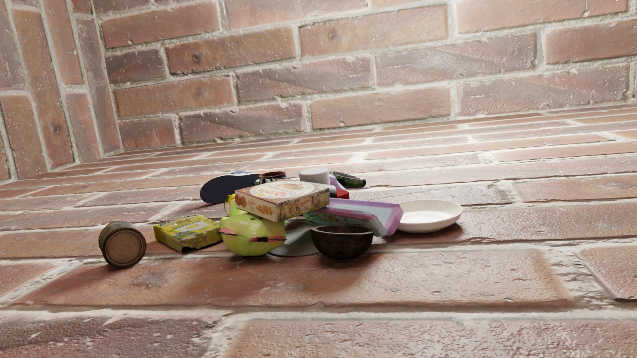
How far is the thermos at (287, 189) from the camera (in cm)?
111.8
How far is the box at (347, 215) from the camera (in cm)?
98.8
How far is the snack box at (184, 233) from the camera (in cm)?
111.1
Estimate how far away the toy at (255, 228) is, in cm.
97.9
